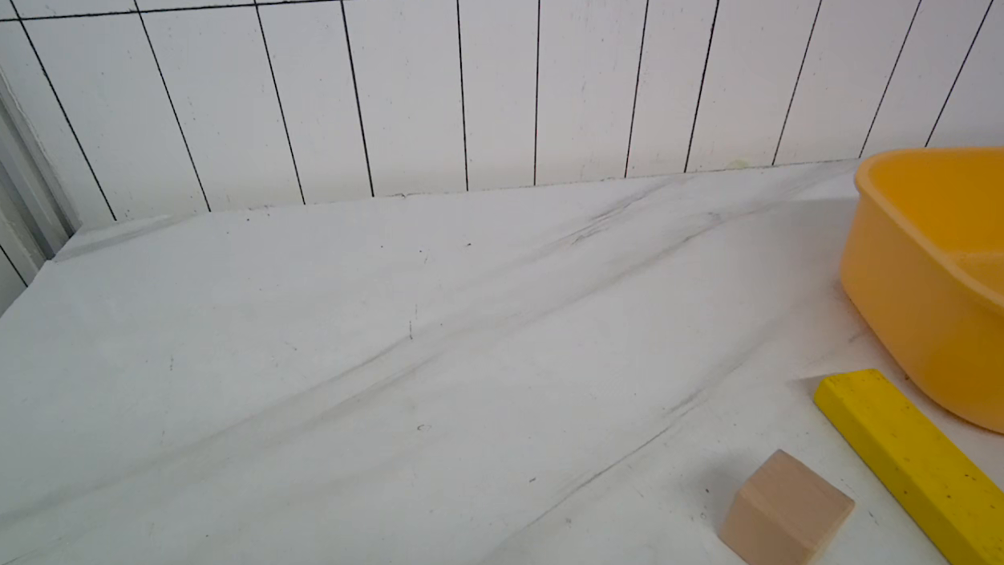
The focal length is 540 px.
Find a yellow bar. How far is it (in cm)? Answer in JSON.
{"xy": [975, 525], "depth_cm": 19.9}
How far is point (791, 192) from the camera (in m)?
0.41
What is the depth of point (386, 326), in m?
0.31
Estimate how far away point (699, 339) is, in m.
0.29
